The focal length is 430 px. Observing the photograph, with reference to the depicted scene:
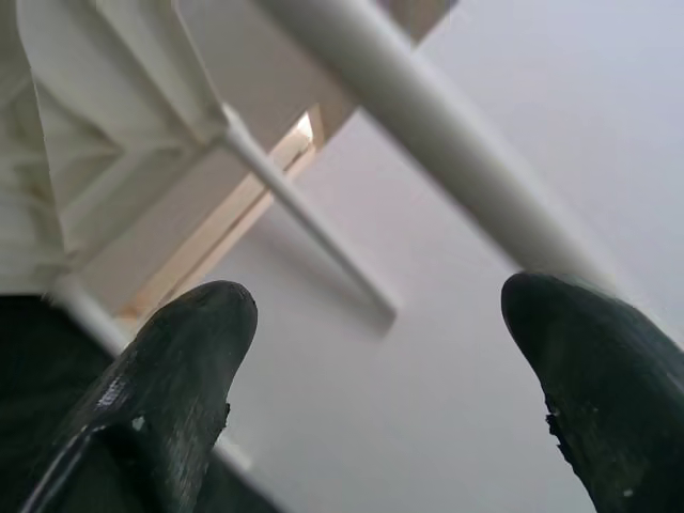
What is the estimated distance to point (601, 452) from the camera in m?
0.067

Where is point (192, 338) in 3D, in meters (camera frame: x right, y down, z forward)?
(-0.024, 0.015, 0.071)

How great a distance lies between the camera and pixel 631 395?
0.061 meters

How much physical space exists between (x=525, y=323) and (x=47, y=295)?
59.0 centimetres

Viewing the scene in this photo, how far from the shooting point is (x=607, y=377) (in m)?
0.066

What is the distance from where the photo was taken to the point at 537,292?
0.087m

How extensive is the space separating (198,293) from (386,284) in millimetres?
529

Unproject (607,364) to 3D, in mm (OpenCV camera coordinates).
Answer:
(41, 18, 66)

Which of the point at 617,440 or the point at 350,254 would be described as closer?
the point at 617,440

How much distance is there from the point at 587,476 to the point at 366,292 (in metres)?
0.539

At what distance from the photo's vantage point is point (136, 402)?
2.25 inches

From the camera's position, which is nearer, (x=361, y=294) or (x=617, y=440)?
(x=617, y=440)

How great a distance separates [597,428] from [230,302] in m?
0.068

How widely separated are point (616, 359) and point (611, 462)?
1.6cm

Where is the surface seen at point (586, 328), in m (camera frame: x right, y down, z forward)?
(0.040, 0.013, 0.071)

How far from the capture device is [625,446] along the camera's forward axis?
0.204 ft

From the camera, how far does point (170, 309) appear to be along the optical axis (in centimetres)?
7.6

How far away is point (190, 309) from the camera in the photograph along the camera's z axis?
7.6cm

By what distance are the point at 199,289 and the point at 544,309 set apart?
0.068 meters

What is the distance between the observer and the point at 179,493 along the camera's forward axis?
6.4 centimetres
